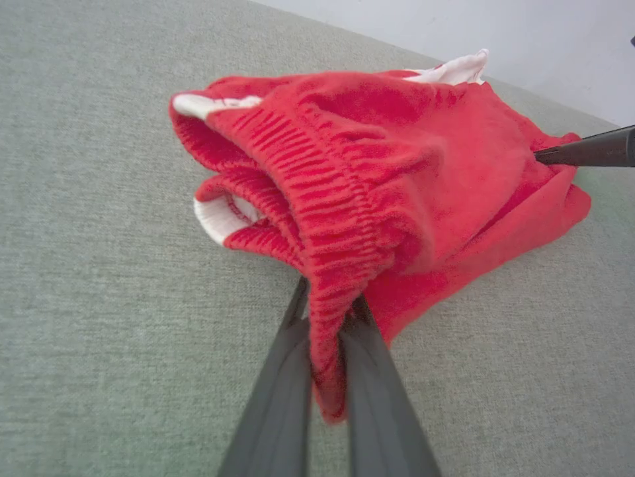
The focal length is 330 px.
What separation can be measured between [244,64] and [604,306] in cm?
27.7

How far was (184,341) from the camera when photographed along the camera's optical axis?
0.395ft

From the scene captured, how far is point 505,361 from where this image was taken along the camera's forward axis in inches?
6.01

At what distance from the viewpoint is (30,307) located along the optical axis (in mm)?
113

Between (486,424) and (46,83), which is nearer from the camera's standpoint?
(486,424)

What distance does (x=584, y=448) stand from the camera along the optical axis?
0.15m

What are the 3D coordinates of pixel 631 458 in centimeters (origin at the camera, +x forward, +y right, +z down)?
(15.0, 15.9, 11.3)

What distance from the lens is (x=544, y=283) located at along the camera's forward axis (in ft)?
0.60

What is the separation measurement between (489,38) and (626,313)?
43.6cm

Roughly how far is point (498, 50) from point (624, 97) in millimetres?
297

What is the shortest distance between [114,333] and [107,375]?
13 millimetres

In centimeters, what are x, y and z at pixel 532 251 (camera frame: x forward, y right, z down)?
(19.3, 13.2, 0.8)

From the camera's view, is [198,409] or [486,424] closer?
[198,409]

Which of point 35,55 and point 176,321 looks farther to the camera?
point 35,55

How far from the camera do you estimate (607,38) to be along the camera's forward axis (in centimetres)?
44.9

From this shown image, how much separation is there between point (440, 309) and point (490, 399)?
44 mm

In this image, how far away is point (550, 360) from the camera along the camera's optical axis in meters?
0.16

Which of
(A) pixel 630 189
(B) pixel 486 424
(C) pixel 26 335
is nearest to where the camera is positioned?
(C) pixel 26 335

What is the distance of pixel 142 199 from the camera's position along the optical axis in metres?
0.14

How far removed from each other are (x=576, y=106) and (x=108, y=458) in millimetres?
781

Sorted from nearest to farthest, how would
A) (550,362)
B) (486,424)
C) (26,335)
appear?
(26,335)
(486,424)
(550,362)

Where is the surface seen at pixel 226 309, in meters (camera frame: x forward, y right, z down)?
(0.129, -0.035, 0.027)

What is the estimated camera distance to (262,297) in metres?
0.13
